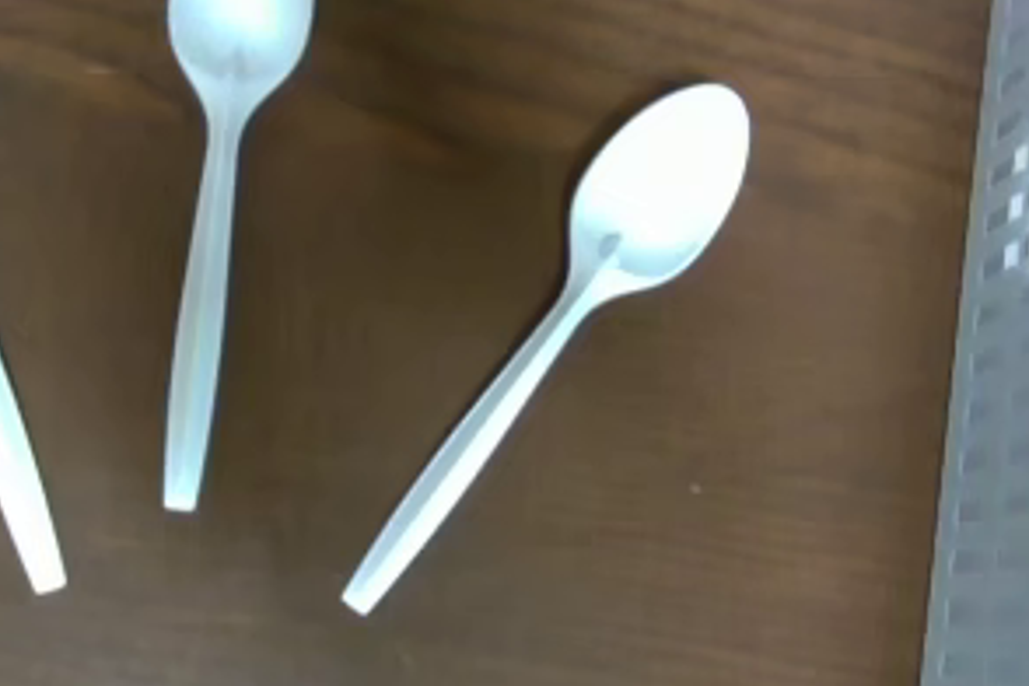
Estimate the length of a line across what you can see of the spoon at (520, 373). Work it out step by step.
Physical size: about 17.1 cm
Opposite edges: (347, 605), (732, 92)
Apparent size = sqrt((732 - 347)^2 + (605 - 92)^2) = 641 px
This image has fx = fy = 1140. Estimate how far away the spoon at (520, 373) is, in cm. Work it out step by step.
Depth = focal length * physical size / apparent size = 1140 * 17.1 / 641 = 30.4 cm
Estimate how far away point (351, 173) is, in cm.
30.6
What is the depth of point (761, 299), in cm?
31.3
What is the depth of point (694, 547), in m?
0.30
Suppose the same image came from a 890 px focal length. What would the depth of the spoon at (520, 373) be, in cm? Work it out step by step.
Depth = focal length * physical size / apparent size = 890 * 17.1 / 641 = 23.7 cm
